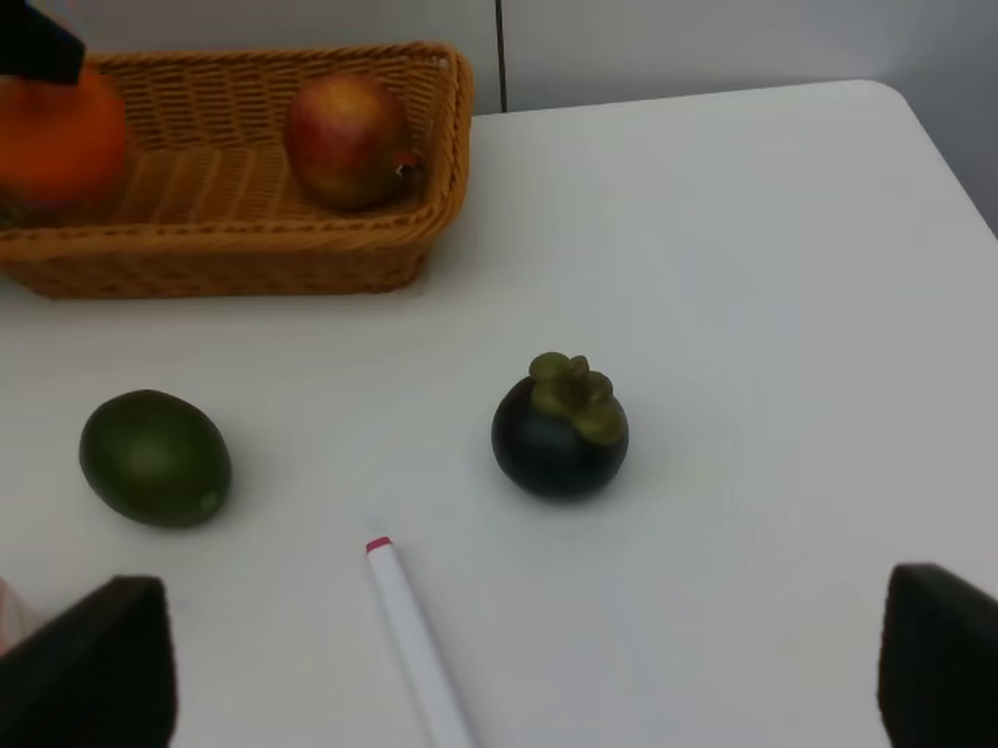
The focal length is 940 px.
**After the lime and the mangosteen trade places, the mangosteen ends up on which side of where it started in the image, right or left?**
Left

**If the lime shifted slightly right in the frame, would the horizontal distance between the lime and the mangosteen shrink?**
Yes

